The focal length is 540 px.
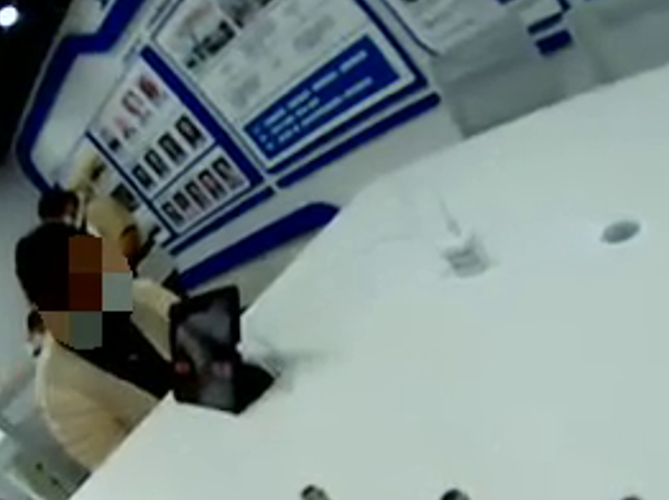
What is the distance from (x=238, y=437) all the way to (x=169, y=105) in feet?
9.463

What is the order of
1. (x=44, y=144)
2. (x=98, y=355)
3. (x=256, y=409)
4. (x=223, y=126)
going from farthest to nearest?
(x=44, y=144)
(x=223, y=126)
(x=98, y=355)
(x=256, y=409)

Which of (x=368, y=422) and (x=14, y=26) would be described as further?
(x=14, y=26)

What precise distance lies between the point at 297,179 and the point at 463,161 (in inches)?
80.69

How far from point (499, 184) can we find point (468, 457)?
516 millimetres

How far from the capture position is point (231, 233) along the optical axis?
3520mm

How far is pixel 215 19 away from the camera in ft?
8.328

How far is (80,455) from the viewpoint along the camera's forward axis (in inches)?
35.82

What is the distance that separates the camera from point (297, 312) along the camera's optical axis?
786 millimetres

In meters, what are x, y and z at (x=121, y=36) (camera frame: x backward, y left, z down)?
(-2.886, 1.149, -1.349)

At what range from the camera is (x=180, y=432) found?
2.081 feet

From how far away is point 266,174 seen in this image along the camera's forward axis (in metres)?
3.057

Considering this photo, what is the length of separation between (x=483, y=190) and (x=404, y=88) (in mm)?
1692

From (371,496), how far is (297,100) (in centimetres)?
249.3

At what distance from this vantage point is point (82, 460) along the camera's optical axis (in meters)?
0.911

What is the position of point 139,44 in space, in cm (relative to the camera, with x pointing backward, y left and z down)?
(-286.2, 103.0, -126.3)

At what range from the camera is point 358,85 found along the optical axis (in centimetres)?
244.1

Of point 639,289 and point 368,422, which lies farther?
point 368,422

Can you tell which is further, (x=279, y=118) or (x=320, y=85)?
(x=279, y=118)

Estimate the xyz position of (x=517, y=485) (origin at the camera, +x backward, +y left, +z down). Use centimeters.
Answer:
(-27.6, -11.2, 12.4)

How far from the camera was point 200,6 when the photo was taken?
2.524m

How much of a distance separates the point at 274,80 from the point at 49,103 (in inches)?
81.31

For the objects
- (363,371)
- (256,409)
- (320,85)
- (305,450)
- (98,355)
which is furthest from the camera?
(320,85)
